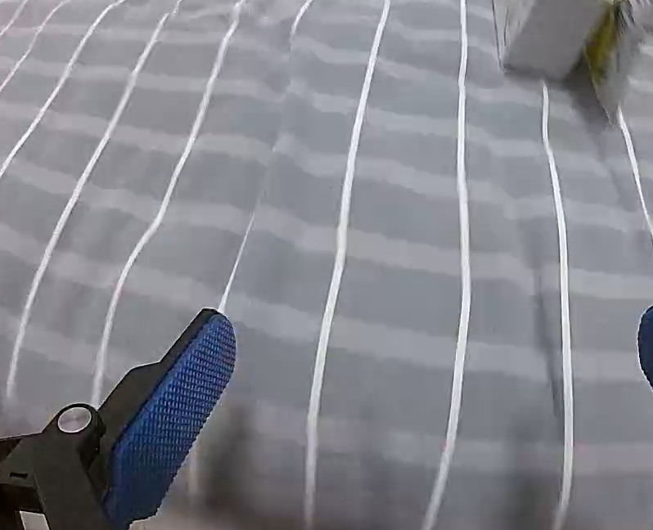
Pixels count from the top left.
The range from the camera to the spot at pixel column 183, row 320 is one hundred ninety-one millimetres.
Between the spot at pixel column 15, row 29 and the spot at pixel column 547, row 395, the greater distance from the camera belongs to the spot at pixel column 15, row 29.
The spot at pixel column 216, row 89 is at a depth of two hundred forty-eight millimetres.
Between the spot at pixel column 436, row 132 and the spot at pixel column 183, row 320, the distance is one hundred forty-one millimetres.
